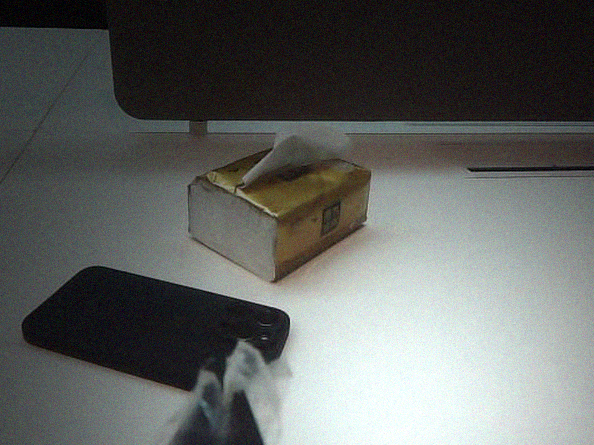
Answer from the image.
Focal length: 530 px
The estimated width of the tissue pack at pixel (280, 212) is 4in.
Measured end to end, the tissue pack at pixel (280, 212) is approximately 6in.
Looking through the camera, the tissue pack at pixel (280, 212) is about 15in away.
